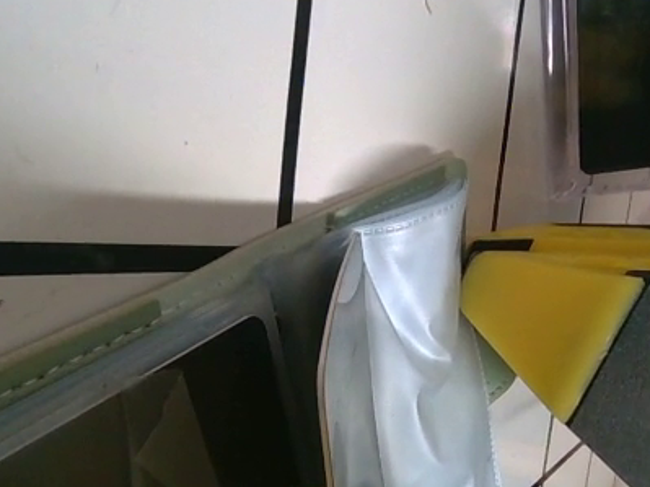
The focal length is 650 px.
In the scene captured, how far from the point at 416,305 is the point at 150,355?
0.070m

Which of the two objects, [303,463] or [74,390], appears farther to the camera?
[303,463]

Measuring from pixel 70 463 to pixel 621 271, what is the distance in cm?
11.4

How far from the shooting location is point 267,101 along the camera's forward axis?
10.7 cm

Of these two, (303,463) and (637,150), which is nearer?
(303,463)

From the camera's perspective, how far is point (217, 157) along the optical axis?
9.9 cm

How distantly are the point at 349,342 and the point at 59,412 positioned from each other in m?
0.059

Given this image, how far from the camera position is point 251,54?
10.3 centimetres

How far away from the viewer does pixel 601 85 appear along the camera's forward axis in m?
0.214

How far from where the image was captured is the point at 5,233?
0.073 m

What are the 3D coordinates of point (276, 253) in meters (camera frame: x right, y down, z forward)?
(-0.008, 0.002, 0.108)

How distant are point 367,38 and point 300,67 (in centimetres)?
2.2

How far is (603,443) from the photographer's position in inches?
5.45

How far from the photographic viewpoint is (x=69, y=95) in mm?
78

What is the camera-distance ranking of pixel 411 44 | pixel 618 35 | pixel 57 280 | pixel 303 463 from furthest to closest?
pixel 618 35, pixel 411 44, pixel 303 463, pixel 57 280

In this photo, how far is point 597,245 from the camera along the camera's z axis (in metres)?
0.165

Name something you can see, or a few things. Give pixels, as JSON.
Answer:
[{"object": "clear sleeve", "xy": [398, 370]}]

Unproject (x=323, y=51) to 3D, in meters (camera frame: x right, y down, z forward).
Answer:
(0.000, -0.034, 0.118)
